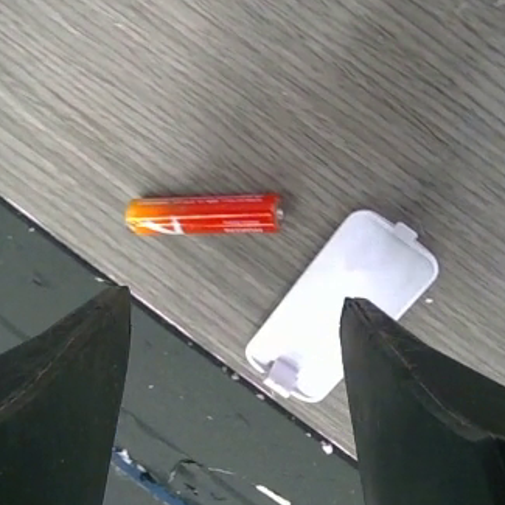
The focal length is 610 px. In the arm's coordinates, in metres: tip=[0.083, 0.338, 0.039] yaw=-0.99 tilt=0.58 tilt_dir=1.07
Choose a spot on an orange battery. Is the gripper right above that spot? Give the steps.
Orange battery: at (213, 213)
Spot straight below the gripper: (262, 267)
Offset right in the picture ≈ -0.011 m
Offset up in the picture ≈ 0.018 m
Picture right, in the arm's axes = (cos(yaw), sin(yaw)) = (cos(-0.99), sin(-0.99)) = (0.549, -0.836)
Picture up, in the arm's axes = (-sin(yaw), cos(yaw)) = (0.836, 0.549)
Move = offset right × picture right + offset up × picture up = -0.011 × (0.549, -0.836) + 0.018 × (0.836, 0.549) = (0.009, 0.019) m
Goal = tip + move = (0.083, 0.338) + (0.009, 0.019) = (0.092, 0.357) m
Distance to move = √(0.009² + 0.019²) = 0.021 m
Lined up (within 0.02 m)? 0.021 ≥ 0.02, so no
